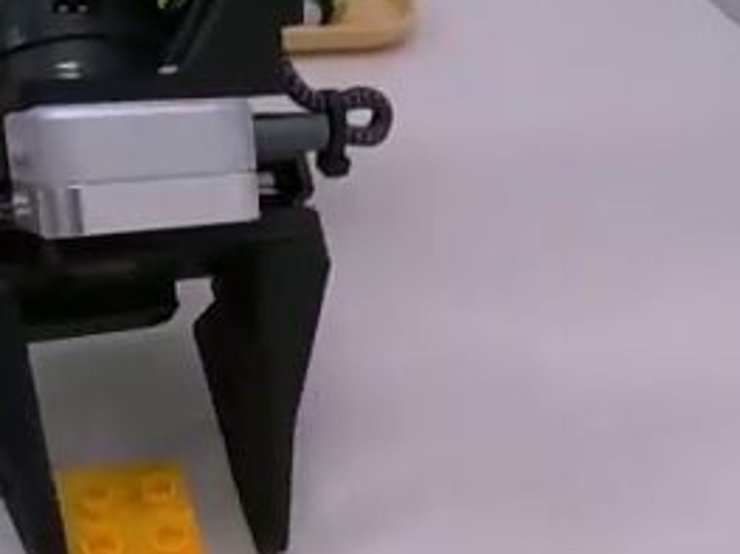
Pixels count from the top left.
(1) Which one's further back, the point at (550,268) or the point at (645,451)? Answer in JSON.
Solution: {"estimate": "point at (550,268)"}
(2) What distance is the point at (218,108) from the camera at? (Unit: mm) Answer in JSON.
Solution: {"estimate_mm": 213}
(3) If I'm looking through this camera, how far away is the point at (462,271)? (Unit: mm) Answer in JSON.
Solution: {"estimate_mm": 407}
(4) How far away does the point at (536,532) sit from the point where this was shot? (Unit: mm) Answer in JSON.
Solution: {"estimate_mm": 314}
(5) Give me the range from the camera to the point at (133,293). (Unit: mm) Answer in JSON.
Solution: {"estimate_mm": 286}
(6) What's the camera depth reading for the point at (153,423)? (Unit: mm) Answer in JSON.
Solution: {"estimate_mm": 326}
